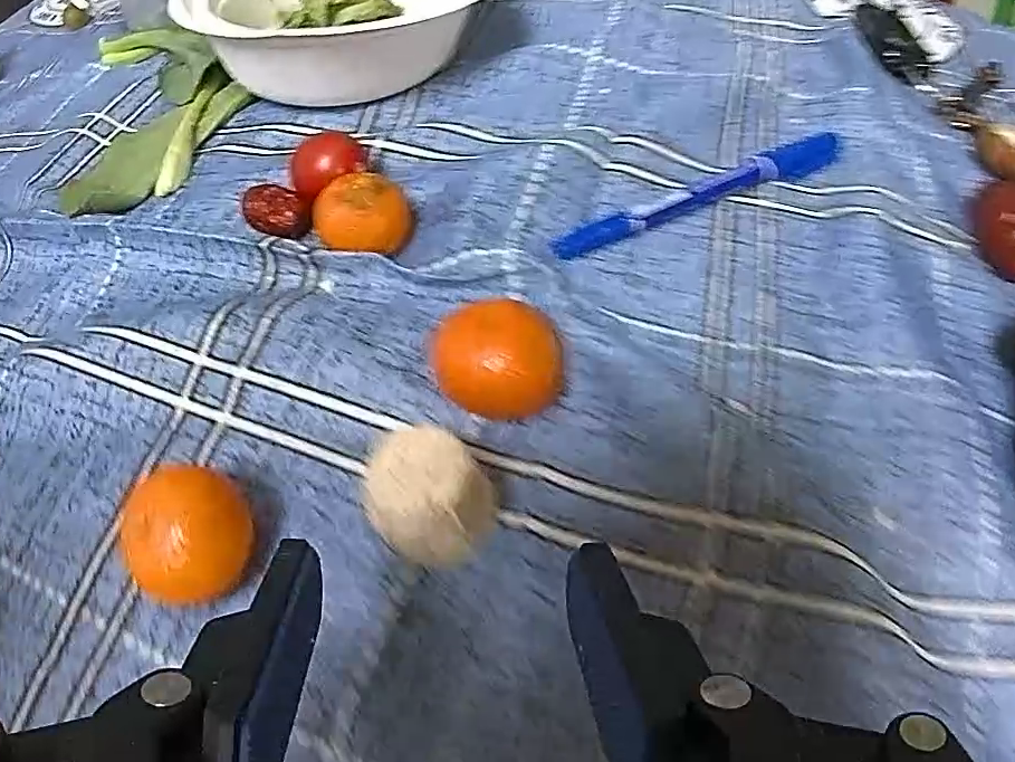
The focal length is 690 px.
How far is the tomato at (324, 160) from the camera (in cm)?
25.1
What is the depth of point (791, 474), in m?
0.16
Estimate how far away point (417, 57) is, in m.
0.26
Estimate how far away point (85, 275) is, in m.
0.24
